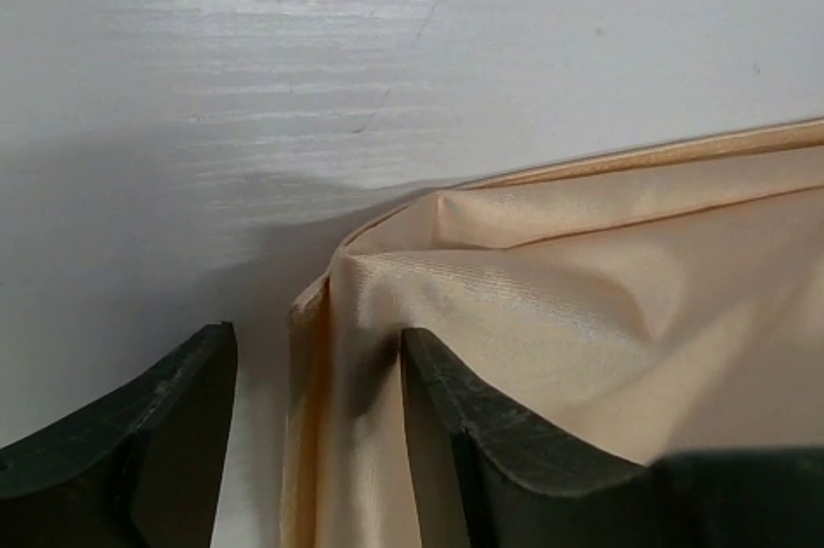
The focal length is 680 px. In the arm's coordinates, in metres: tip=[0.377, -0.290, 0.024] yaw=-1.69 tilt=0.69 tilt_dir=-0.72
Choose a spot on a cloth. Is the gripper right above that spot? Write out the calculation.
Cloth: pixel (687, 293)
Where the gripper would land: (300, 322)
Offset right in the image ~ 0.128 m
Offset up in the image ~ -0.015 m (measured parallel to the ground, though from here the point appears above the landing spot)
Image right, in the arm's axes = (cos(yaw), sin(yaw)) = (cos(-1.69), sin(-1.69)) = (-0.119, -0.993)
Image up, in the arm's axes = (-sin(yaw), cos(yaw)) = (0.993, -0.119)
Move = offset right * image right + offset up * image up = 0.128 * (-0.119, -0.993) + (-0.015) * (0.993, -0.119) = (-0.030, -0.125) m
New position = tip + move = (0.377, -0.290) + (-0.030, -0.125) = (0.347, -0.415) m
Distance to move = sqrt((-0.030)**2 + (-0.125)**2) = 0.129 m
Lined up (within 0.02 m)? 0.129 >= 0.02, so no
